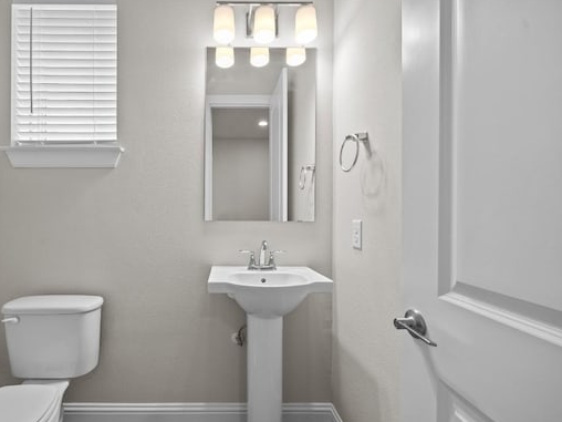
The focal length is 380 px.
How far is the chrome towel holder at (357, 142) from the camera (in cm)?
153.6
